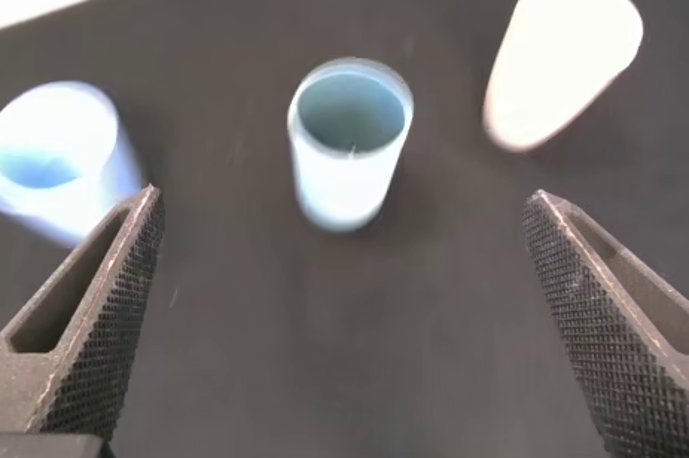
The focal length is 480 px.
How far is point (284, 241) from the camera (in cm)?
35.7
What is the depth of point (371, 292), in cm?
33.7
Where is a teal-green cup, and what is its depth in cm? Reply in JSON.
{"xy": [345, 142], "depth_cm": 34.9}
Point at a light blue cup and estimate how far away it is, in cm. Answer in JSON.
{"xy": [48, 164], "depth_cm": 31.8}
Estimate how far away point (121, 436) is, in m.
0.305
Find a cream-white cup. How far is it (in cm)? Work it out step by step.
Position in the image: (561, 60)
Endpoints: (511, 19), (593, 102)
Apparent size = √((593 - 511)² + (102 - 19)²) = 117 px
True size ≈ 7.8 cm
Depth = focal length × true size / apparent size = 480 × 7.8 / 117 = 32.0 cm
